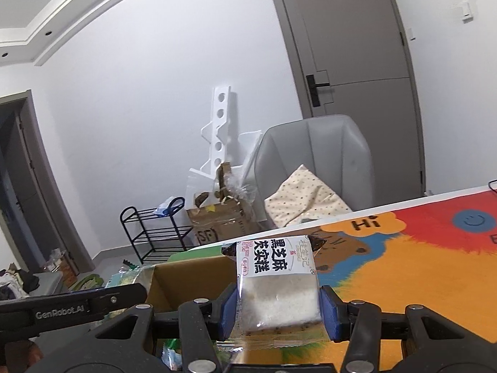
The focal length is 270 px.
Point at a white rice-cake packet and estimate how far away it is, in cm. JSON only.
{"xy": [276, 270], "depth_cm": 13.9}
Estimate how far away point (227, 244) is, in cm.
58.0
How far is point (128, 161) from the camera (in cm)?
200.5
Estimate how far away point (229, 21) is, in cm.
150.0
